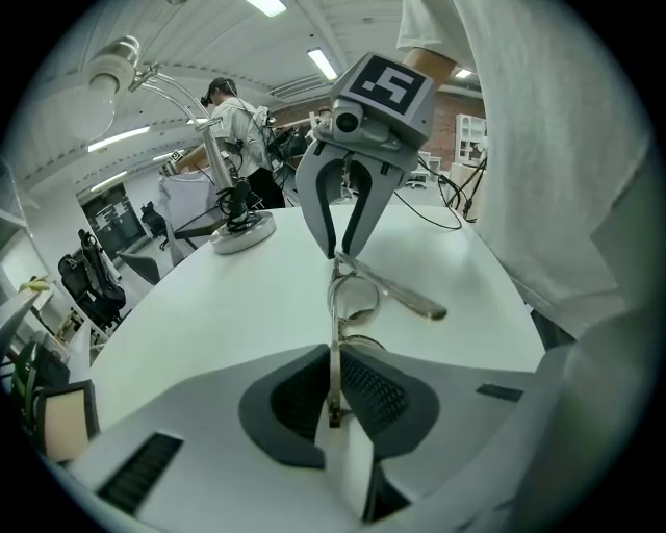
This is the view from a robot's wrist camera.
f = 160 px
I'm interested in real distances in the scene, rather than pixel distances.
- Find the distance between the spot at (242, 304) and the spot at (368, 180). No need to be exact. Tell me briefly.
- Looks like 19 cm.
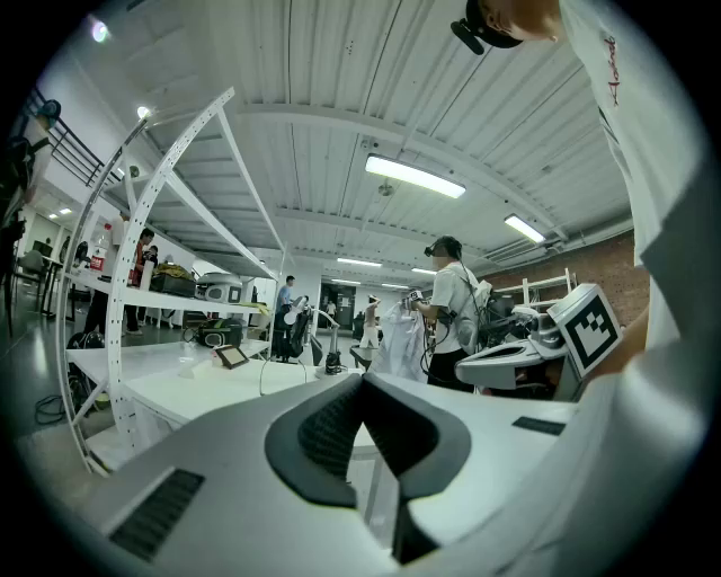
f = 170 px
- Find the distance between the spot at (391, 214) and the spot at (322, 376). No need to be exact. Tell me briefly.
- Looks like 296 cm.
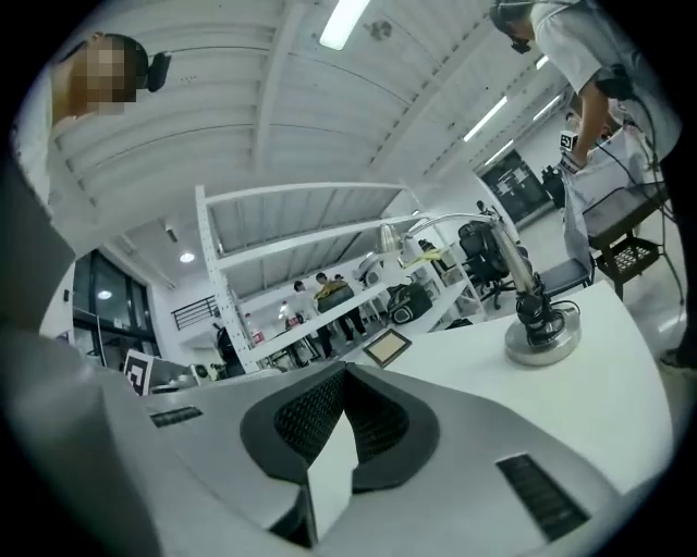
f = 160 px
- Find the distance between the spot at (222, 185) and the spot at (445, 141). No need to be exact. Tell me briefly.
- Looks like 421 cm.
